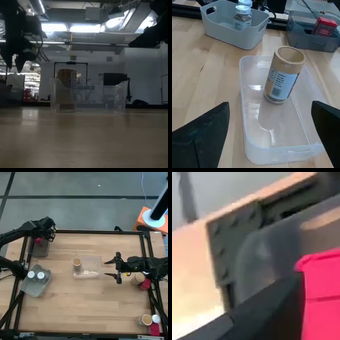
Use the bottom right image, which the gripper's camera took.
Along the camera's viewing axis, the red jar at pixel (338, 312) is 184 mm out.
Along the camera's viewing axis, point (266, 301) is 86 mm out.
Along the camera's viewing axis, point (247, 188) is 1506 mm out.
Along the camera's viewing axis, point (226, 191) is 1580 mm out.
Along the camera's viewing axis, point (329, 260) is 192 mm out.
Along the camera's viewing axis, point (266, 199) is 304 mm out.
